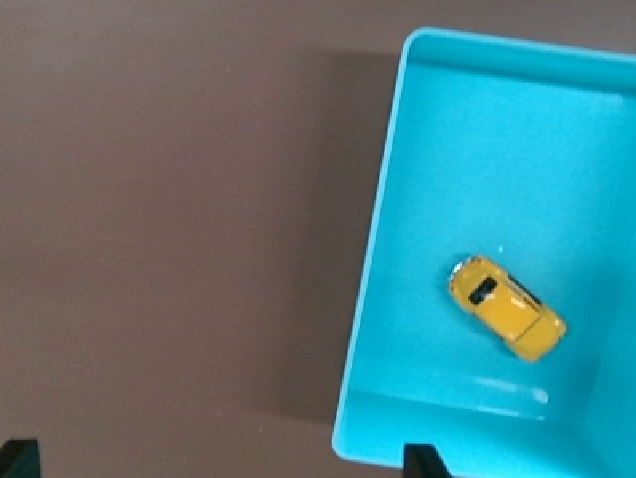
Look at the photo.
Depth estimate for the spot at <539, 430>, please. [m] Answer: Depth: 0.551 meters.
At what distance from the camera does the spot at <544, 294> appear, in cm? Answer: Approximately 54.2 centimeters.
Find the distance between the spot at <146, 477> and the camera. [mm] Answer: It's roughly 586 millimeters from the lens.
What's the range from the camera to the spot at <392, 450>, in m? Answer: Around 0.473 meters.
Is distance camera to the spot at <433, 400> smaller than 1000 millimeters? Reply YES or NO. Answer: YES
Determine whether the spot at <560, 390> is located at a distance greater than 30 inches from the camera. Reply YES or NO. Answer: NO
